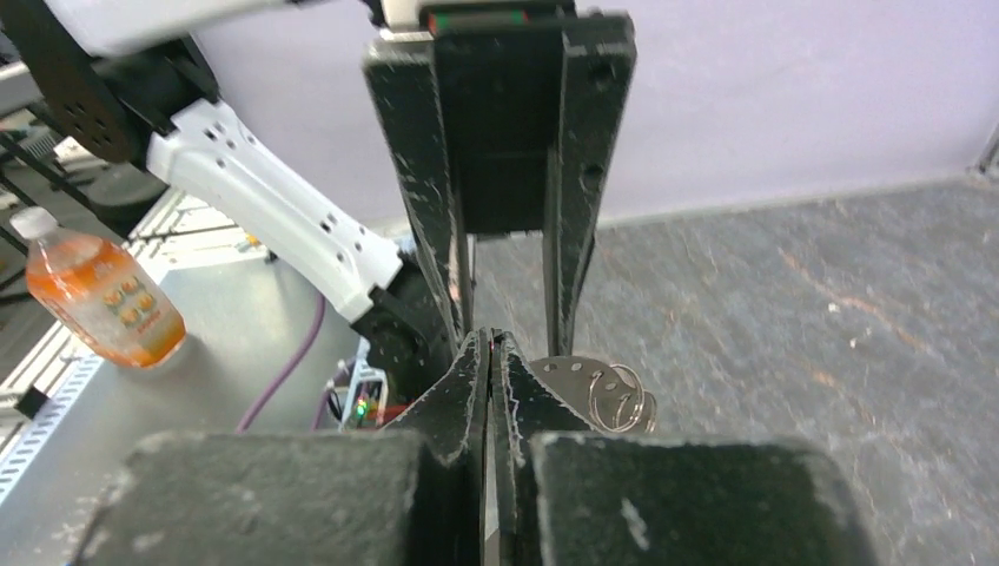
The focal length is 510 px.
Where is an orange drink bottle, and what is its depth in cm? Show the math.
Pixel: (92, 285)
Edges: (60, 321), (124, 251)
Span in the image = √((124 - 60)² + (321 - 251)²) = 95 px
Physical span ≈ 9.8 cm
Distance from the camera = focal length × physical span / span in the image = 510 × 9.8 / 95 = 52.6 cm
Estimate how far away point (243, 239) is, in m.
0.778
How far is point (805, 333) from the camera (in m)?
0.506
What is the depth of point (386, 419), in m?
0.498
